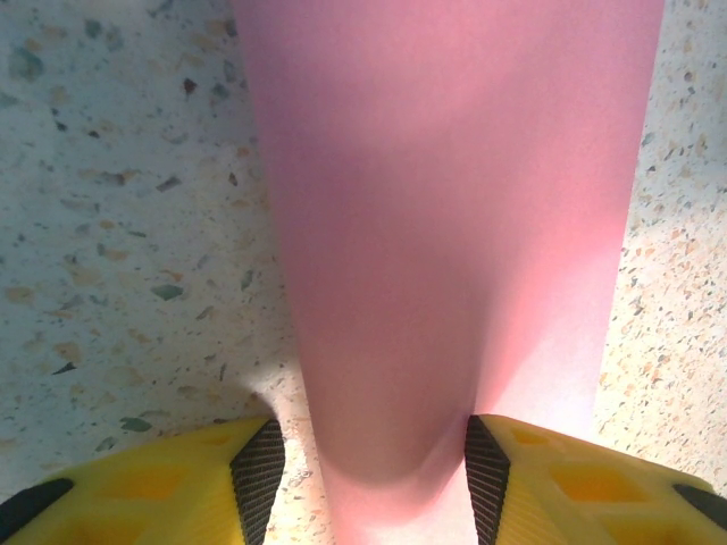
If I'm looking through this camera, how far away is the spot at x=406, y=265 (centimeters)? Round it.
approximately 8 centimeters
As seen in the photo, which lies farther from the camera: the spot at x=462, y=224 or the spot at x=653, y=475?
the spot at x=462, y=224
Which one is farther, camera-wise: the spot at x=61, y=312 or the spot at x=545, y=319?
the spot at x=545, y=319
How far is it from the spot at x=61, y=312 over to the spot at x=397, y=251 (centimeters)? Round it.
approximately 6 centimeters
what depth is the spot at x=397, y=251 at
Report lengths in centimeters. Round it.
approximately 8 centimeters
